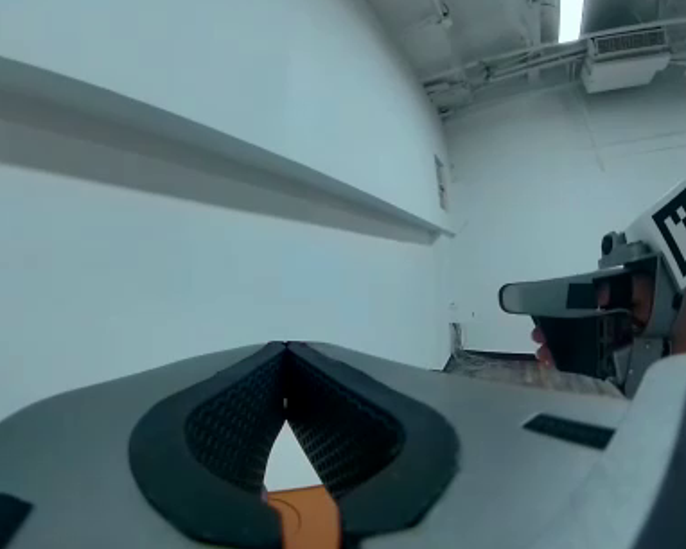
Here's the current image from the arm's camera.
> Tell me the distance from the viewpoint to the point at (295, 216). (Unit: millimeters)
I'd say 1030 millimeters.
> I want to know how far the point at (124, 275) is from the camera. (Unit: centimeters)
51.2 centimeters, roughly.
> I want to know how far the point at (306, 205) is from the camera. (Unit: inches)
It's roughly 42.9 inches from the lens.
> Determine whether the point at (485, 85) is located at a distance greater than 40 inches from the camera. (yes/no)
Yes.
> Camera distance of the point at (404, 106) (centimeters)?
Looks like 184.6 centimeters.
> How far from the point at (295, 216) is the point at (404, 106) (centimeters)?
About 149.5 centimeters, straight-line.
